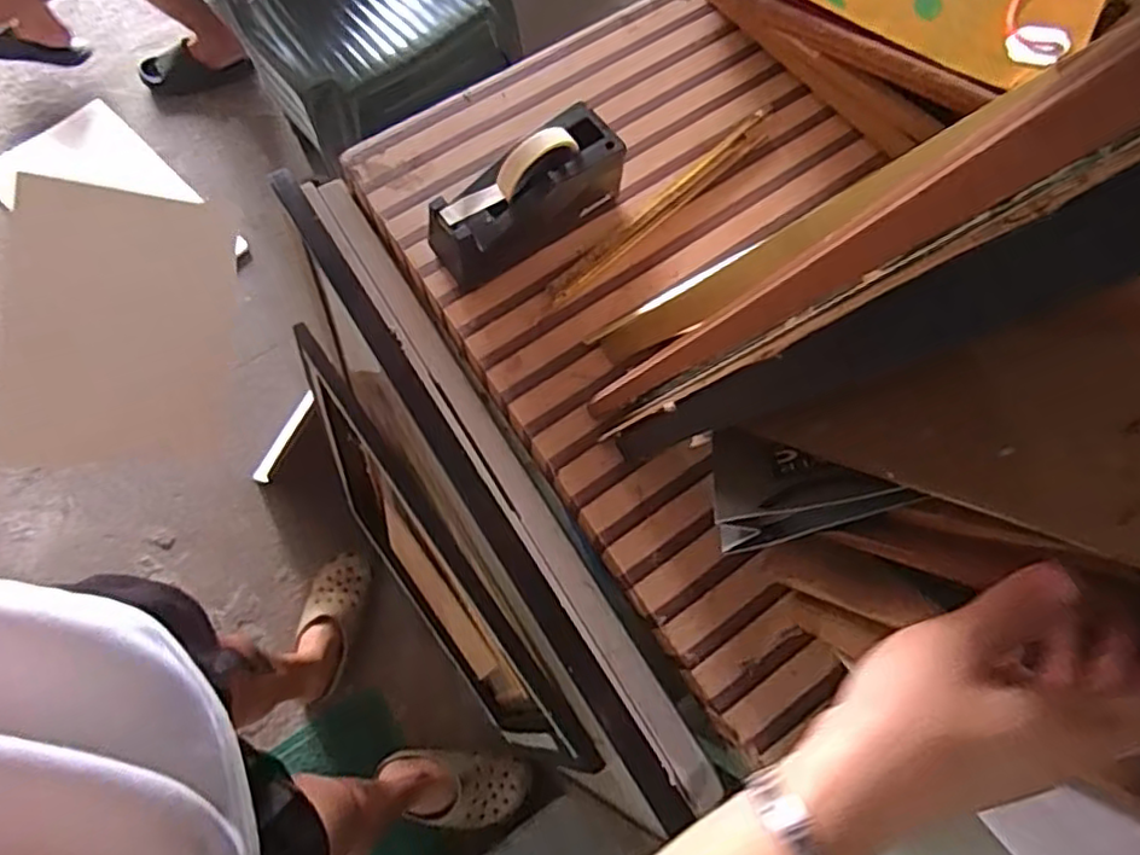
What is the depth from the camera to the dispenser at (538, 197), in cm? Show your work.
Edge pixels: (438, 260), (618, 136)
True size across the line of sight: about 21.8 cm
Size in pixels = sqrt((618 - 438)^2 + (260 - 136)^2) = 219 px
Focal length: about 740 px
Depth = focal length * true size / size in pixels = 740 * 21.8 / 219 = 73.7 cm
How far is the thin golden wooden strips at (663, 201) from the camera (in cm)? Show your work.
Edge pixels: (550, 303), (771, 113)
True size across the line of sight: about 31.7 cm
Size in pixels = sqrt((771 - 550)^2 + (303 - 113)^2) = 291 px
Depth = focal length * true size / size in pixels = 740 * 31.7 / 291 = 80.6 cm
